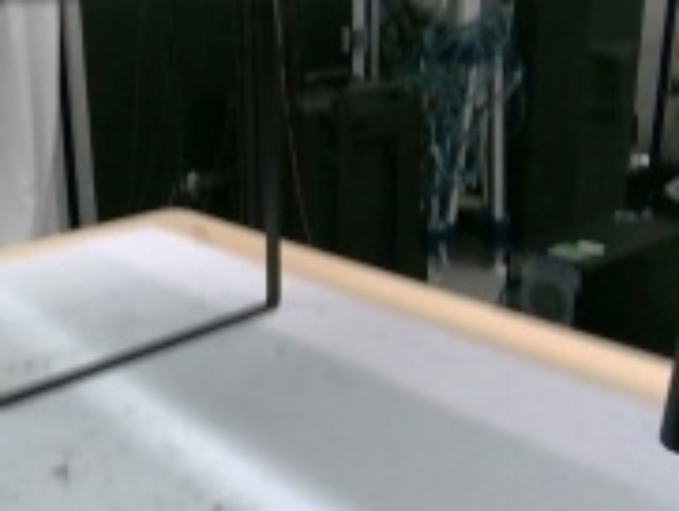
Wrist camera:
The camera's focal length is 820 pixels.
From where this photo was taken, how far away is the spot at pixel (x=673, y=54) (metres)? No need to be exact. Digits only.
3.2
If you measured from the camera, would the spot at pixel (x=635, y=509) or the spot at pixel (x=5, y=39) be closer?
spot at pixel (x=635, y=509)
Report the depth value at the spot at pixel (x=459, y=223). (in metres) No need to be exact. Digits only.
2.6
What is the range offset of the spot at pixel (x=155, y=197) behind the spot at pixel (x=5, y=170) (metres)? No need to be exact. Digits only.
0.3
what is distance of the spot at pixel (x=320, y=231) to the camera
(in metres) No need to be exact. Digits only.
2.1
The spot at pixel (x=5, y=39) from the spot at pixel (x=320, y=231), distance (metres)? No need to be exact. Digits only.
0.9
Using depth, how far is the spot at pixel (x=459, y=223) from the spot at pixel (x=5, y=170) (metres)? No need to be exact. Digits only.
1.4
